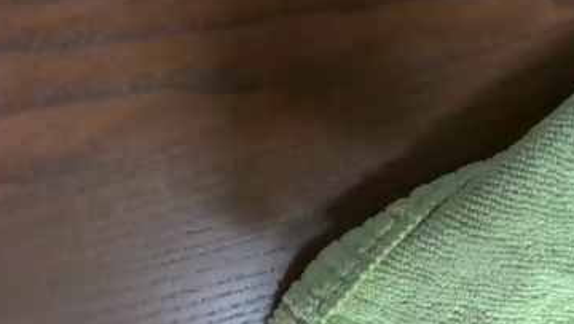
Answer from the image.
How far does the spot at column 200, row 48 lie from the point of view of this shot?
150 millimetres.

Report the depth value at the spot at column 230, row 283.
156 millimetres.

I want to know how far the spot at column 281, row 171 is from the camera.
152 millimetres.

Tell me if the spot at column 555, row 176 is beyond 70 millimetres from the camera. True or false?
True.

What's the camera depth reading for the spot at column 444, row 58?
146 millimetres.

Where along the depth axis is the spot at column 239, row 286, counting from the camera?
156 millimetres.

